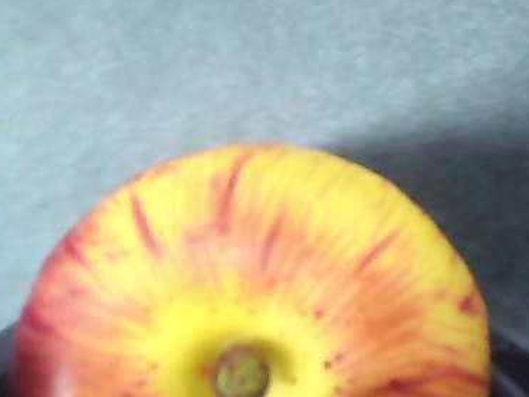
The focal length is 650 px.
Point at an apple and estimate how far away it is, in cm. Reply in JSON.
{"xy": [256, 308], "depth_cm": 7.7}
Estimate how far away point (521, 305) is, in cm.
13.4
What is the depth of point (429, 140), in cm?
13.8
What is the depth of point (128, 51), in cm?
14.3
